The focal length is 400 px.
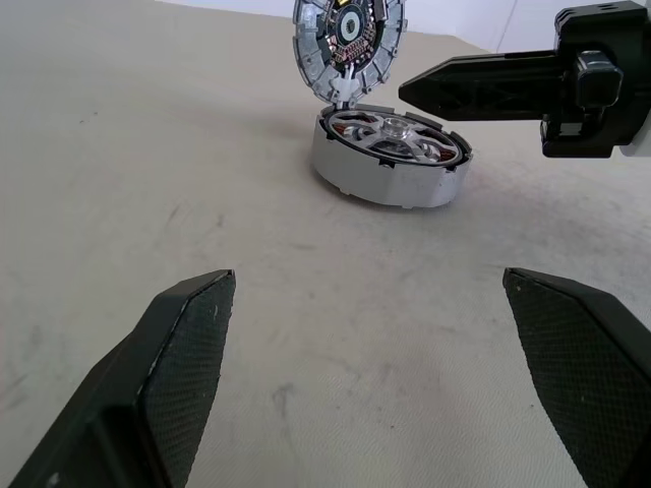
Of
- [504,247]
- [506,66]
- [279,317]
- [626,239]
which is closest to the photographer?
[279,317]

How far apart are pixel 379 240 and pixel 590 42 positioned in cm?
11.8

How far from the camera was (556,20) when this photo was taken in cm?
17.5

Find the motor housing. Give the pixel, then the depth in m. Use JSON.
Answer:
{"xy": [391, 169], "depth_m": 0.208}

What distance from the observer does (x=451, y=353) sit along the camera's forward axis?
146 millimetres

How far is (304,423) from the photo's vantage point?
115mm

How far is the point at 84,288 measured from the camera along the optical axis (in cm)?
14.1

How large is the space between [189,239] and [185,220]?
1.5 centimetres

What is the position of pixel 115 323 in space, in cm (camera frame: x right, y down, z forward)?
(-7.1, 2.5, 13.1)

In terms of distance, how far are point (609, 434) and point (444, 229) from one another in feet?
0.507

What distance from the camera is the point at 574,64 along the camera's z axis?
0.161m

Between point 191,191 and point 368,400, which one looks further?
point 191,191

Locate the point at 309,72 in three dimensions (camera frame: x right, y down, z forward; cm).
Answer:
(-1.1, -10.3, 23.4)

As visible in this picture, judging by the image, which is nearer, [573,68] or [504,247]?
[573,68]

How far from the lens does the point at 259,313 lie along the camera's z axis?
0.479 feet

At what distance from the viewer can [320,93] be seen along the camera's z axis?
0.243 meters

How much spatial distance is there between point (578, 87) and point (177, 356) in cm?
17.2

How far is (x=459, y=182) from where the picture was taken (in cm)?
22.8
